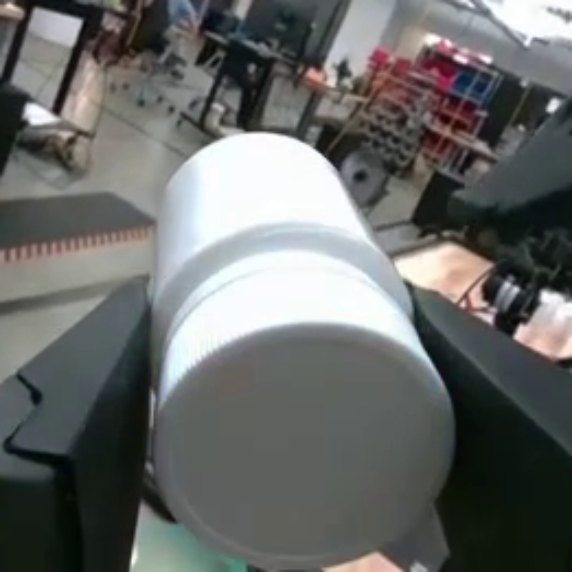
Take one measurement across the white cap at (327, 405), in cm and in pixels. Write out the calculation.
True span: about 3.4 cm
Endpoints: (153, 457), (437, 373)
Span in pixels = sqrt((437 - 153)^2 + (457 - 373)^2) = 296 px
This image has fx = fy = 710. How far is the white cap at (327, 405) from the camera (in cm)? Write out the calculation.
Distance = focal length * true span / span in pixels = 710 * 3.4 / 296 = 8.2 cm
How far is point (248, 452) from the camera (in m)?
0.084
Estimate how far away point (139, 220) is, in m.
4.282
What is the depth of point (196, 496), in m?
0.085
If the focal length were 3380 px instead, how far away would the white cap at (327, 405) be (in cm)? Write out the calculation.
Distance = focal length * true span / span in pixels = 3380 * 3.4 / 296 = 38.8 cm
